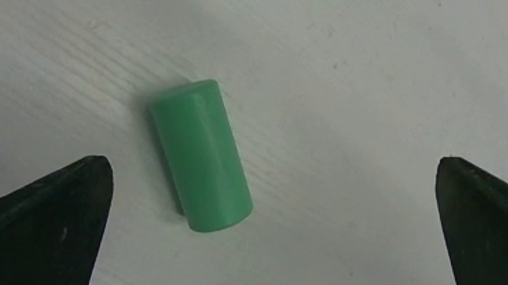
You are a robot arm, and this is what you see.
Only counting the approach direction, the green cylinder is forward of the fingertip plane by 4.8 centimeters.
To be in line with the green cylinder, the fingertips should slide 2.9 centimeters left.
